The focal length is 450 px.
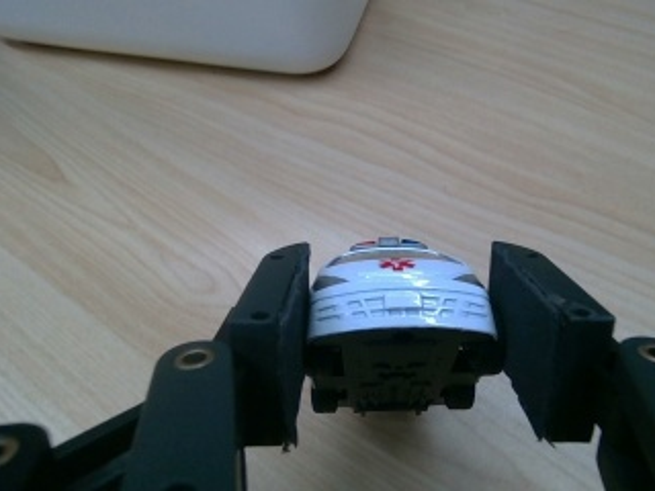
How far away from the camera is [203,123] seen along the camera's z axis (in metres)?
0.25

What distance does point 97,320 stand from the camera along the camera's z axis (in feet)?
0.57

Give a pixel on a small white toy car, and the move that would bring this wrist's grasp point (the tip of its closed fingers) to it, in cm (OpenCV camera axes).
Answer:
(400,301), offset (-0.4, 0.2, -2.5)

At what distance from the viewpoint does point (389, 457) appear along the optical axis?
0.455 ft

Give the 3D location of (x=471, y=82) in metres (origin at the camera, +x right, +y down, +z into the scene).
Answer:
(0.090, -0.102, 0.270)

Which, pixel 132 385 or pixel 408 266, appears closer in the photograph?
pixel 408 266

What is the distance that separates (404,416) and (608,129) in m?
0.20

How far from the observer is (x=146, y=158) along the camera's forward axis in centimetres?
23.3

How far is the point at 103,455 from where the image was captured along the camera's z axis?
6.4 centimetres

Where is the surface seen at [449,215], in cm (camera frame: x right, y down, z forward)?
(5.6, -1.4, 20.1)

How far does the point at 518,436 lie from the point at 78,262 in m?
0.18

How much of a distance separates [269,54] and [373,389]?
22.0cm

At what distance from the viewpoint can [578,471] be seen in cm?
13.3

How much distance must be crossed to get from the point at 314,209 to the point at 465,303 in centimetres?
12.7

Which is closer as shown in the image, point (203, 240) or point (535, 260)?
point (535, 260)

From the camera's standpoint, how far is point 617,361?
0.06 m

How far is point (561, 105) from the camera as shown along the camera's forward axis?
0.25 meters

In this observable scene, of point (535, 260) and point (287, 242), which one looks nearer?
point (535, 260)
